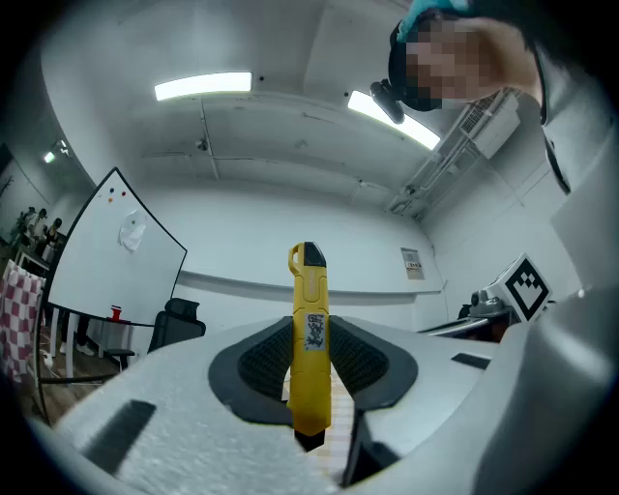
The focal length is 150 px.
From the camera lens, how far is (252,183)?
7.291ft

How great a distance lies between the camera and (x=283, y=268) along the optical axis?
65.29 inches

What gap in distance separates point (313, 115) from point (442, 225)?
2860 millimetres

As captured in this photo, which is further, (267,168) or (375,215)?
(375,215)

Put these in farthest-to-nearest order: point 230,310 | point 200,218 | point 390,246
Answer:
1. point 390,246
2. point 200,218
3. point 230,310

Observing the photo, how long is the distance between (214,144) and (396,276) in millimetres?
3428

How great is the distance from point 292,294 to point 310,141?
2.12 m

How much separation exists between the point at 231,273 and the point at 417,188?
117.12 inches

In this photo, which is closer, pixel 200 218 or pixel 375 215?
pixel 200 218

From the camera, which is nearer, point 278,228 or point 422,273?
point 278,228

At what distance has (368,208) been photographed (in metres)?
2.52

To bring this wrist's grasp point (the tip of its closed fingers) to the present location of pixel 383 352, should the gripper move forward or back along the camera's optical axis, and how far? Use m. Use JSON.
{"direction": "back", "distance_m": 0.061}

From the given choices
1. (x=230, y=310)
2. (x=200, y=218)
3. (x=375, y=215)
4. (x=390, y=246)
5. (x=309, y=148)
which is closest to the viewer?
(x=230, y=310)

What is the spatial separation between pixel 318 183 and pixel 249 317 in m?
2.18

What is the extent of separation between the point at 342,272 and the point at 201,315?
175.3 centimetres

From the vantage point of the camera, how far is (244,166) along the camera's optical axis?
2.01m

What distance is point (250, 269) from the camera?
1569mm

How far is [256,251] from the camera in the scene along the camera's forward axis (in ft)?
5.51

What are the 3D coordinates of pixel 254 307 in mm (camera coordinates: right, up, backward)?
(-602, -710, -1516)

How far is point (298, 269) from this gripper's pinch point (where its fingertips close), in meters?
0.04

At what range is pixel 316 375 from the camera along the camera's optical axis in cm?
8.0

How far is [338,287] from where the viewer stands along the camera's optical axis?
5.511 feet

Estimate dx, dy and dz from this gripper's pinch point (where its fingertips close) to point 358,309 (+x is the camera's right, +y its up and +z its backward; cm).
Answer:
(64.3, -79.0, -163.9)

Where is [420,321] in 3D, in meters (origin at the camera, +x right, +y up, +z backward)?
(1.675, -1.145, -1.719)

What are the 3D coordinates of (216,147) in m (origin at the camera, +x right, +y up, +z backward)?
(-1.452, 1.547, -1.818)

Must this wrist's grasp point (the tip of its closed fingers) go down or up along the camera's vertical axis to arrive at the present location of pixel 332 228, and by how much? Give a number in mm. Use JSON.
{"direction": "up", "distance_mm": 296}

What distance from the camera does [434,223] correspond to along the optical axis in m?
2.34
